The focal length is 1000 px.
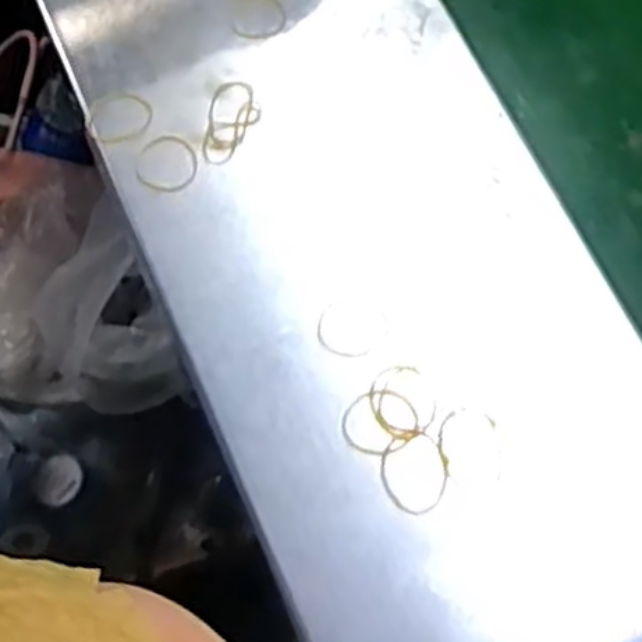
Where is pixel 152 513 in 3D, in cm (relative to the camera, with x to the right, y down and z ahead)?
(-15.9, 18.0, 93.7)

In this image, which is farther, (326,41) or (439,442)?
(326,41)

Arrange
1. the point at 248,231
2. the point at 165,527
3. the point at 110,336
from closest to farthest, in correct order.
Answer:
the point at 248,231 < the point at 110,336 < the point at 165,527

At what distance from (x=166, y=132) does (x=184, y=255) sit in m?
0.079

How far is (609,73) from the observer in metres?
0.655

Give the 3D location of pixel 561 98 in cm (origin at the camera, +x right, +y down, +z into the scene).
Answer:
(15.2, -14.2, 64.3)

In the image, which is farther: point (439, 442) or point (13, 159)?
point (13, 159)

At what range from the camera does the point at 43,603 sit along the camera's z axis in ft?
1.034

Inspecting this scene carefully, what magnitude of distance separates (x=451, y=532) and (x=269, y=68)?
290mm

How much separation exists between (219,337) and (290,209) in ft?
0.296

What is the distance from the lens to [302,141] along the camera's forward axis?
592 millimetres

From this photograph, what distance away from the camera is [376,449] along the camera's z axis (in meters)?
0.527

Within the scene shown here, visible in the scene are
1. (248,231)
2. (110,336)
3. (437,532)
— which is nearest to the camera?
(437,532)

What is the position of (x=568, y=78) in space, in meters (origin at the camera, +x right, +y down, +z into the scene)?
(0.158, -0.156, 0.650)

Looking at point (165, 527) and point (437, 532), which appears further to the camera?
point (165, 527)

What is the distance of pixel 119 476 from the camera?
3.053 feet

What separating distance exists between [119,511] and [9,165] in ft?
1.146

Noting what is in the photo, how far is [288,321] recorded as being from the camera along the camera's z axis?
0.551 meters

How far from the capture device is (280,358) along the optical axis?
542 millimetres

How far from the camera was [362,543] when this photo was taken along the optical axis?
0.508m

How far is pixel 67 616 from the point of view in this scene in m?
0.323

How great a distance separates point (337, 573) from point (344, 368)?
10.7 centimetres

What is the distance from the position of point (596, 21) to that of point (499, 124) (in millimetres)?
128
